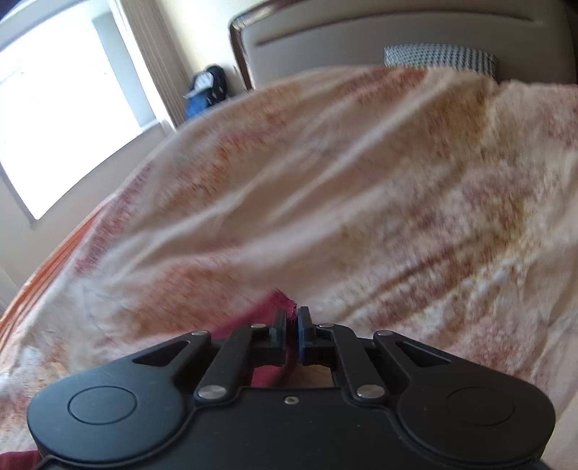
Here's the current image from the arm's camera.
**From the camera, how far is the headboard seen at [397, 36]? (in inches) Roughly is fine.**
Around 29 in.

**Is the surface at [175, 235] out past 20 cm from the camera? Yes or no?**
Yes.

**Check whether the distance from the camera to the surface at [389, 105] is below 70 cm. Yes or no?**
Yes.

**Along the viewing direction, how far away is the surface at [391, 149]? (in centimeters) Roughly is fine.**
Around 27 cm.

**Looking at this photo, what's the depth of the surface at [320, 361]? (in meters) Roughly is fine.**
Around 0.09 m.

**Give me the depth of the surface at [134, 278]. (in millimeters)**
Around 290 mm.

